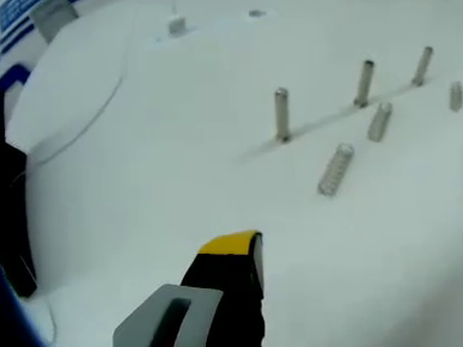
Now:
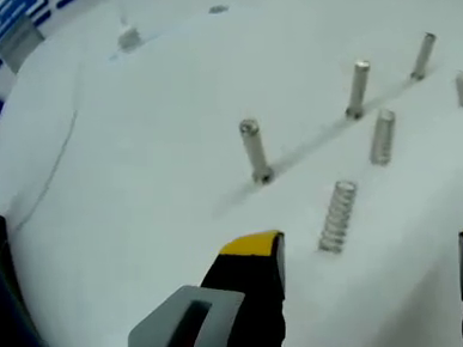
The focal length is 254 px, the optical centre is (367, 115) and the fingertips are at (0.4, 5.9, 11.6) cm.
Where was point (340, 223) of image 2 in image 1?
[336, 177]
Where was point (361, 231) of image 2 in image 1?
[352, 185]
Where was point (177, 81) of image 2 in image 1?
[218, 65]
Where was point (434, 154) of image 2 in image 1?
[421, 141]
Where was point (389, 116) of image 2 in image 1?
[387, 108]
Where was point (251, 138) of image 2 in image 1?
[282, 100]
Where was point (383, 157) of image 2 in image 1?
[378, 136]
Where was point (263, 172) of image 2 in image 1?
[284, 134]
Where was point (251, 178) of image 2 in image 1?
[274, 138]
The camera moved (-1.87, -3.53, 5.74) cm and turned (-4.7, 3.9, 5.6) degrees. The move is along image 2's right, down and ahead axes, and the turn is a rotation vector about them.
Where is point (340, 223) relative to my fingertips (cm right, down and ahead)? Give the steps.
Same point in image 1: (336, 177)
Lens distortion: too large to triangulate
Estimated depth ≈ 16.5 cm
Right of the camera ≈ -1.9 cm
Down from the camera ≈ 7.5 cm
Offset = (right, down, depth) - fingertips = (-1.9, 7.5, 16.5) - (0.4, 5.9, 11.6) = (-2.3, 1.6, 4.9) cm
Would the fingertips close on that exact spot? no
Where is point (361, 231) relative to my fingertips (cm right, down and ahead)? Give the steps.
Same point in image 1: (352, 185)
Lens distortion: too large to triangulate
Estimated depth ≈ 16.4 cm
Right of the camera ≈ -0.4 cm
Down from the camera ≈ 8.0 cm
Offset = (right, down, depth) - fingertips = (-0.4, 8.0, 16.4) - (0.4, 5.9, 11.6) = (-0.8, 2.1, 4.8) cm
Would the fingertips close on that exact spot? no
